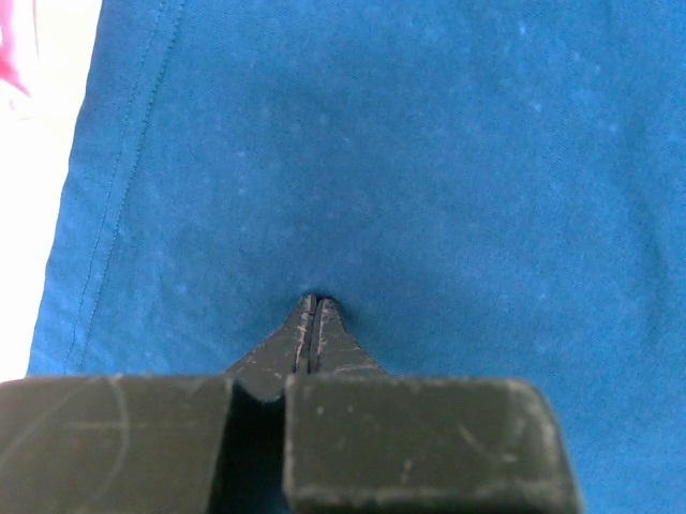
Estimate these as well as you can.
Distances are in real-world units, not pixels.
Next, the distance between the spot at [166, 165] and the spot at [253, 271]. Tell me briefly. Somewhere around 4.6 centimetres.
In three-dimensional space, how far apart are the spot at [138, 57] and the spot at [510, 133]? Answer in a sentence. That's roughly 11.8 centimetres.
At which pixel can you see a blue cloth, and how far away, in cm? [429, 161], 12.6 centimetres
